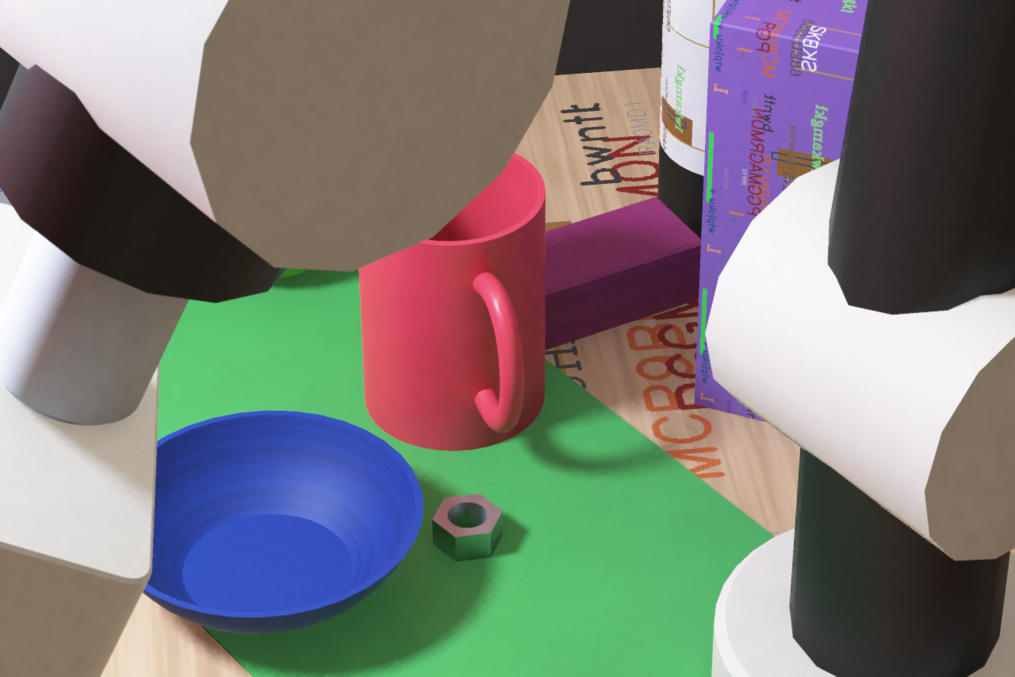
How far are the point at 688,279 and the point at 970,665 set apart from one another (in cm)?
30.1

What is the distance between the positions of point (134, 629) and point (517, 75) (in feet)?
1.807

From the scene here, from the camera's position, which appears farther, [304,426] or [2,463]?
[304,426]

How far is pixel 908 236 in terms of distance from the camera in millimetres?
994

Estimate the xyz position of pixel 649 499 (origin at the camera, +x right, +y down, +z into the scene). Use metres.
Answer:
(0.060, 0.068, 1.252)

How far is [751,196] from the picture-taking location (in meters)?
1.230

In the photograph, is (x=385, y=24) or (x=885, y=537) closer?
(x=385, y=24)

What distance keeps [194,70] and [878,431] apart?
0.435 meters

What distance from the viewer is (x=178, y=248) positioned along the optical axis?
0.698 metres

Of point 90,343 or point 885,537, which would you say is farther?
point 885,537

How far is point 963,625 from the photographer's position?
1093mm

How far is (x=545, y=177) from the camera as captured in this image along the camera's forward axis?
57.17 inches

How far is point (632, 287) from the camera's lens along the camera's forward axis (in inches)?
52.76

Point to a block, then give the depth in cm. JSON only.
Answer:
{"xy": [618, 270], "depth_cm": 133.1}

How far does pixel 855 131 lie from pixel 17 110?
379 millimetres

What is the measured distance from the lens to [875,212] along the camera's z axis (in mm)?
1000

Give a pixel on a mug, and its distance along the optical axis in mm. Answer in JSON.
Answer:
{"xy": [461, 323], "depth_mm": 1238}

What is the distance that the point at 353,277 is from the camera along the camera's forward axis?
1.383 meters

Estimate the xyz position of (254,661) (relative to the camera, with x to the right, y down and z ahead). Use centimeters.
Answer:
(-10.0, 12.8, 117.3)
